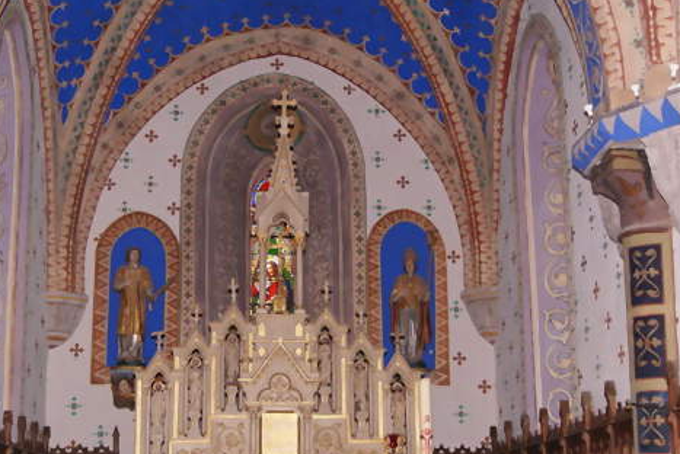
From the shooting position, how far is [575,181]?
14635mm

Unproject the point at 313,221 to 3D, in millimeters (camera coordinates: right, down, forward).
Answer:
(-405, -78, 19096)

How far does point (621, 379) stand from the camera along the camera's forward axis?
41.5 ft

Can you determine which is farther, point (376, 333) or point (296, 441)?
point (376, 333)

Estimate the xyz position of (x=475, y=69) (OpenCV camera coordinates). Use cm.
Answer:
(191, -223, 1761)

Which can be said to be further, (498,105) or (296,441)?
(498,105)

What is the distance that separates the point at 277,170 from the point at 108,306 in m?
4.21

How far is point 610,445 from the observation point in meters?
12.1

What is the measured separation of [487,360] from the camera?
58.7ft

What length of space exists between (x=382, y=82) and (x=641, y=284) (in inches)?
333

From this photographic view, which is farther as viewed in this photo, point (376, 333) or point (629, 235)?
point (376, 333)

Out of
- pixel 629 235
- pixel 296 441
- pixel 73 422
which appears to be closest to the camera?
pixel 629 235

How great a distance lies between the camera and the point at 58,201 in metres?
17.6

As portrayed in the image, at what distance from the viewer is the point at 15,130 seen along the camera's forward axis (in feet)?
52.3

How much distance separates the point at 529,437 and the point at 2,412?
6.44 m

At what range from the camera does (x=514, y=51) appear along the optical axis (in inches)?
659

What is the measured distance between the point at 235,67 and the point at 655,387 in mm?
10247

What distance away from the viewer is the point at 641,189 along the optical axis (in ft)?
37.2

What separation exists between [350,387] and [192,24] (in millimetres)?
6631

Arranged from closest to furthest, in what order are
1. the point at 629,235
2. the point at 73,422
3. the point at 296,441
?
1. the point at 629,235
2. the point at 296,441
3. the point at 73,422

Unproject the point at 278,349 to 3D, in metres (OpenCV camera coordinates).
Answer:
(-0.70, 1.41, 14.16)

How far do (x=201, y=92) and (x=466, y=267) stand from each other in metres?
4.92

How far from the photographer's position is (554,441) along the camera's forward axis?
1396cm
